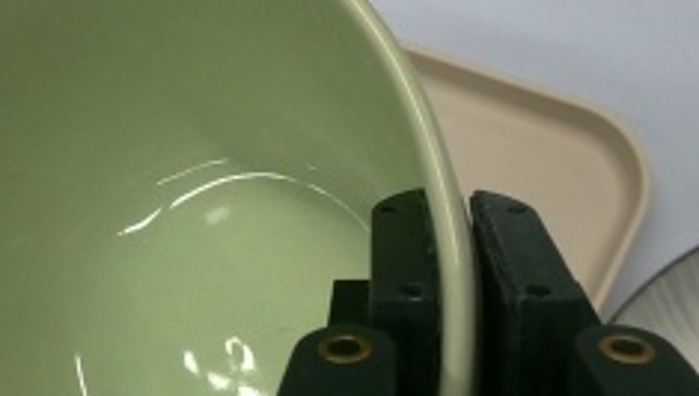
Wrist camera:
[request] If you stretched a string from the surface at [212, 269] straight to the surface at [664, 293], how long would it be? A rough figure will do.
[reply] approx. 12 centimeters
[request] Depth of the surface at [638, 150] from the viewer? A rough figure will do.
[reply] approx. 21 centimeters
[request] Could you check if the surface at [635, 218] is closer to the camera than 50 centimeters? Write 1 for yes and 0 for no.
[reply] 1
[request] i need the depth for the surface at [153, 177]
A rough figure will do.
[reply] approx. 18 centimeters
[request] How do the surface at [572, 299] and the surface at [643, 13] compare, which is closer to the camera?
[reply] the surface at [572, 299]
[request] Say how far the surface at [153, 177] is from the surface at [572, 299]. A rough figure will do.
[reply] approx. 14 centimeters
